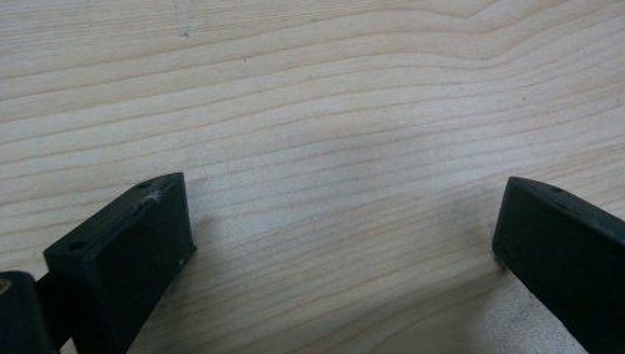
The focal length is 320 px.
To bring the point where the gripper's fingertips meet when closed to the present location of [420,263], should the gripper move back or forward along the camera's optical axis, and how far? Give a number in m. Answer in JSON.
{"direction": "back", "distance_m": 0.019}

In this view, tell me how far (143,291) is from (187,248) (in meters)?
0.023

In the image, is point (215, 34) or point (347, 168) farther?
point (215, 34)

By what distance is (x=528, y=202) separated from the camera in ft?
0.242

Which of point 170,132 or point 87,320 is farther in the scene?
point 170,132

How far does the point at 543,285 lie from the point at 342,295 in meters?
0.048

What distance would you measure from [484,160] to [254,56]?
0.093 meters

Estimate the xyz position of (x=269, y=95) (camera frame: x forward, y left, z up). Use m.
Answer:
(0.119, 0.016, 0.030)

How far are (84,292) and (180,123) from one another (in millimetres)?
71

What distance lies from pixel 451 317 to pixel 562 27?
0.431 feet

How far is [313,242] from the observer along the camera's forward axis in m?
0.096

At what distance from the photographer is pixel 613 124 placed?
11.4 cm

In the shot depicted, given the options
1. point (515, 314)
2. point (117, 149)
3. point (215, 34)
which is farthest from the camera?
point (215, 34)

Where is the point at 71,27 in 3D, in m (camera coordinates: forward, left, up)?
(0.134, 0.101, 0.063)

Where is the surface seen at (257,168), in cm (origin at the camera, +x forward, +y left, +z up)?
(10.6, 1.8, 0.2)

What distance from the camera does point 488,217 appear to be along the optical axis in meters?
0.099

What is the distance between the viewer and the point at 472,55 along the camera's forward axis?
0.127 m

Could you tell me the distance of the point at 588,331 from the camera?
6.2 cm

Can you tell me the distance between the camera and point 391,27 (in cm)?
13.4

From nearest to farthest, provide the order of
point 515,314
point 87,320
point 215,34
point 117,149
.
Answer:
point 87,320 → point 515,314 → point 117,149 → point 215,34

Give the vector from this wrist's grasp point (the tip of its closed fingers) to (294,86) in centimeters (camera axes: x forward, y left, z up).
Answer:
(0.8, 1.7, 4.1)

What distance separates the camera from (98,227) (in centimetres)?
6.0

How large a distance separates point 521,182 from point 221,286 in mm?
83

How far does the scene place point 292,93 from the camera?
0.119m

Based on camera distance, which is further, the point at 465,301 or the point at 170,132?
the point at 170,132

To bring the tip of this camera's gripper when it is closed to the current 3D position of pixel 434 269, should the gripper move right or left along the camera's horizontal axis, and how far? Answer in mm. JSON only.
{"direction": "right", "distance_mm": 25}

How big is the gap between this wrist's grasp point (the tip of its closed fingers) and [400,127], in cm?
3.2
